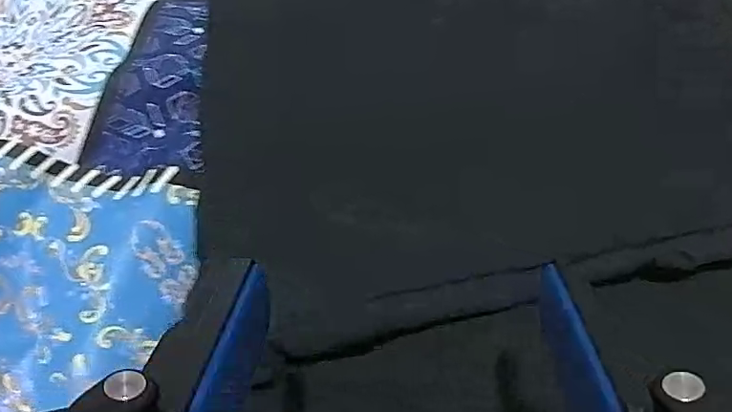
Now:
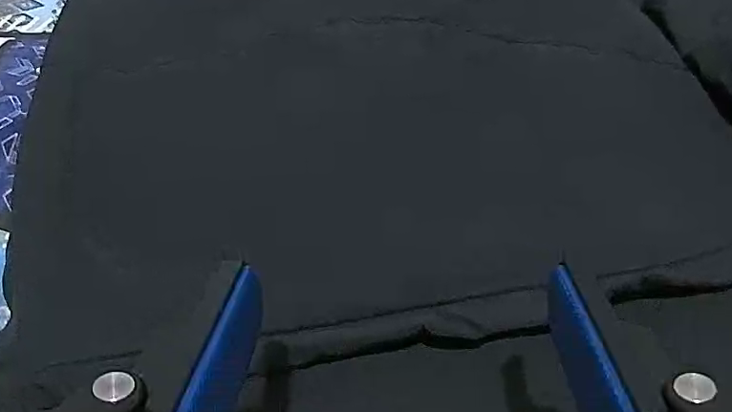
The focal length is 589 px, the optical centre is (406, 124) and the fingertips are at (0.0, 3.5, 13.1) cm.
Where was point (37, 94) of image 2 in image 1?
[208, 52]
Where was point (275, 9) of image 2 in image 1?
out of view
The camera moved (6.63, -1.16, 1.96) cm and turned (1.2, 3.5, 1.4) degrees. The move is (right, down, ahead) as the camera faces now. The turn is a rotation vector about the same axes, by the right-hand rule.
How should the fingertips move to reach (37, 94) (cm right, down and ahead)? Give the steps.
In image 1: (208, 52)
Lens distortion: too large to triangulate
Depth by eye ≈ 23.9 cm
Right of the camera ≈ -17.5 cm
Down from the camera ≈ -1.5 cm
From the fingertips = (right, down, depth) − fingertips = (-17.5, -1.5, 23.9) − (0.0, 3.5, 13.1) = (-17.5, -5.0, 10.8) cm
Would the fingertips close on that exact spot? no
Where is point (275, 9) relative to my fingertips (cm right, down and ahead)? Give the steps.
In image 1: out of view, so can't triangulate
Depth by eye ≈ 25.9 cm
Right of the camera ≈ -5.9 cm
Down from the camera ≈ -5.3 cm
From the fingertips = (right, down, depth) − fingertips = (-5.9, -5.3, 25.9) − (0.0, 3.5, 13.1) = (-5.9, -8.8, 12.8) cm
Would the fingertips close on that exact spot? no
